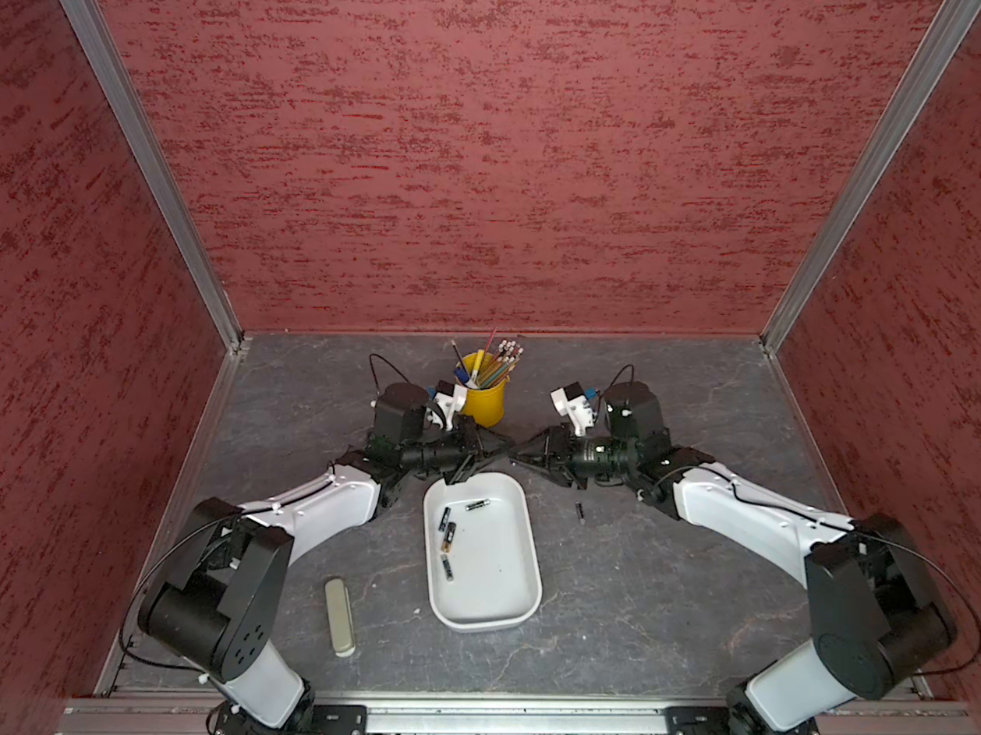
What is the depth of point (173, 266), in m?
1.051
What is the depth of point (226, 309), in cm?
119.3
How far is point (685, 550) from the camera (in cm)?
92.9
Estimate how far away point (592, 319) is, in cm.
124.1
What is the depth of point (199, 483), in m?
1.023
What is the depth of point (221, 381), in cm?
121.4
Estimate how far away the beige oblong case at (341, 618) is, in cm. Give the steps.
Physical size ≈ 11.4 cm
Opposite edges: (336, 577), (346, 659)
Apparent size = √((346 − 336)² + (659 − 577)²) = 83 px
Focal length ≈ 560 px
Depth = focal length × physical size / apparent size = 560 × 11.4 / 83 = 76.9 cm
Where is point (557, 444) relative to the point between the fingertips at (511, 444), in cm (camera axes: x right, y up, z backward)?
5.9, 0.6, 6.6
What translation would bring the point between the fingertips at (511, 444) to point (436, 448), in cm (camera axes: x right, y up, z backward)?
-10.7, 0.3, 8.4
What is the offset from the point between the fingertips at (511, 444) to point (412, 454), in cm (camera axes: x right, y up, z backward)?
-13.9, -0.3, 9.7
